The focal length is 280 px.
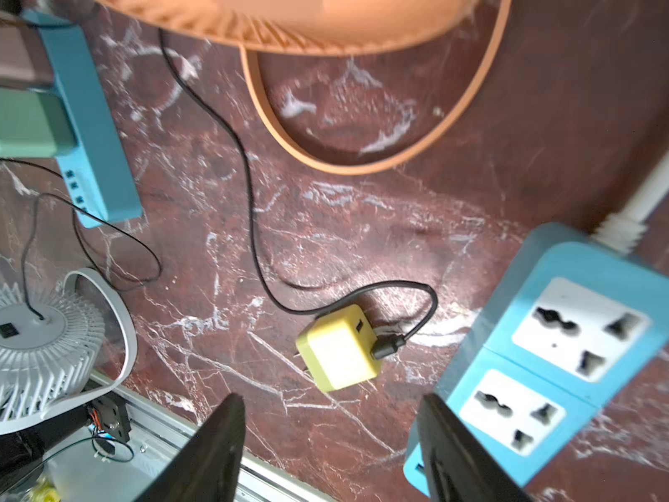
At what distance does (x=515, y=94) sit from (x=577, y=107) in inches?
0.97

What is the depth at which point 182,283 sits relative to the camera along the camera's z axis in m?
0.269

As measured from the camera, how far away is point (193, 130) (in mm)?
214

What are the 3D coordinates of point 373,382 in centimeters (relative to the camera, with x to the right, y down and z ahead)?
(2.8, 8.9, 20.4)

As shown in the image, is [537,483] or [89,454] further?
[89,454]

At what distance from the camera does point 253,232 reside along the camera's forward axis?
21.3 centimetres

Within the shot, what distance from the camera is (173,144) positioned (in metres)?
0.228

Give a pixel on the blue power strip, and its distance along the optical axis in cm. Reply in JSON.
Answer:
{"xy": [561, 344], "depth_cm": 12.0}

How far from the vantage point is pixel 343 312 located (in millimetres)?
180

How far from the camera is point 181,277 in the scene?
26.7cm

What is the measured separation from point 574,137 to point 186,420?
418 millimetres

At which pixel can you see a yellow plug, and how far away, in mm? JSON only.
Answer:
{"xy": [340, 348], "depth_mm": 175}

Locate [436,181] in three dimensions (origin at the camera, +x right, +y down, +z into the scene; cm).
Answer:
(5.5, -3.5, 15.2)

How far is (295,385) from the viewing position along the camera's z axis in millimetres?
237

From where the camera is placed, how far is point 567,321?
0.117 meters

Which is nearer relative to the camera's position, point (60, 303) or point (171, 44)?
point (171, 44)

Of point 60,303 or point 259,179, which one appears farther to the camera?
point 60,303

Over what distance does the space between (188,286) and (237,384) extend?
0.325 ft

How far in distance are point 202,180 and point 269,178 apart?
0.066m
